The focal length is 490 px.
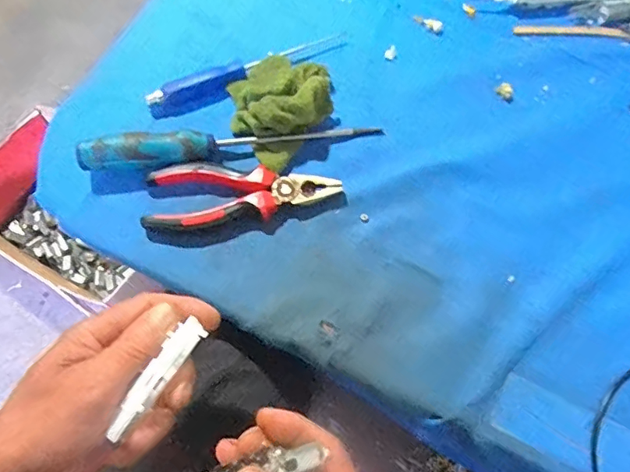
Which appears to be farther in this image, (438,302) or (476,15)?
(476,15)

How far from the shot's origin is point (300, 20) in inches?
19.05

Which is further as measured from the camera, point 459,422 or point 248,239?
point 248,239

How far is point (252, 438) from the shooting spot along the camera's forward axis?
0.299m

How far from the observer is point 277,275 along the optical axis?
0.388 m

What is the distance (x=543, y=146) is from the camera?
0.437 meters

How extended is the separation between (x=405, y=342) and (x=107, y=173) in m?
0.270

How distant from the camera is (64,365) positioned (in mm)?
275

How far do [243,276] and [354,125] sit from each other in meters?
0.165

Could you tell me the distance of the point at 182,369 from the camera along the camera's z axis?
305 mm

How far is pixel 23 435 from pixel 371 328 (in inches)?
8.90

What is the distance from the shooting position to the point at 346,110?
0.444 meters

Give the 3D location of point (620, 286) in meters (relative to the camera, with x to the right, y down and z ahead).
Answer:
(0.238, 0.039, 0.385)

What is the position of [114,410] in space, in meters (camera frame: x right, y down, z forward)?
(-0.113, 0.098, 0.277)

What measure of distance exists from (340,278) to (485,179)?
155 millimetres

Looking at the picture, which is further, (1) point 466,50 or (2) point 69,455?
(1) point 466,50

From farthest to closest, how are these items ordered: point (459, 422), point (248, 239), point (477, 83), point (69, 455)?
point (477, 83) > point (248, 239) > point (459, 422) > point (69, 455)

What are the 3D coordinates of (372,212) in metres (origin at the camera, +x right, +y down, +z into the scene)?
(0.047, -0.020, 0.408)

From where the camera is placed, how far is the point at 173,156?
0.402 meters

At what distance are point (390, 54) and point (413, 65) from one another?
0.024 meters

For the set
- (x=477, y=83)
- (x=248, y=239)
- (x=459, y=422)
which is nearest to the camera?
(x=459, y=422)

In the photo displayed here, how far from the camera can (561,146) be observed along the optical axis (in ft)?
1.436

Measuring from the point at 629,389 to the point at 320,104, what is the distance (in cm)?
31.9
